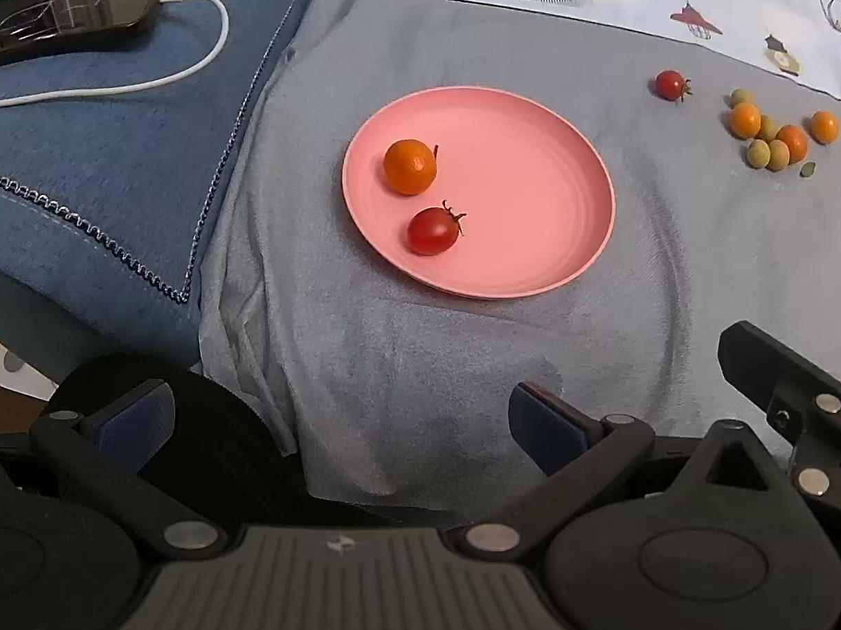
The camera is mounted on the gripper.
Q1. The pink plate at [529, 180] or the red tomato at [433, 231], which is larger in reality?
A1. The pink plate.

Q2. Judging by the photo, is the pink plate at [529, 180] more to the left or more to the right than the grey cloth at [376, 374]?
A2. Right.

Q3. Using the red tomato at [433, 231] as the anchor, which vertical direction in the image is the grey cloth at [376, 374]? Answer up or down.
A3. Down.

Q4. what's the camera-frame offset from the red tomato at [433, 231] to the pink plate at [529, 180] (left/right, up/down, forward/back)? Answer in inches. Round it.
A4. 3 inches to the right / 2 inches up / 2 inches forward.

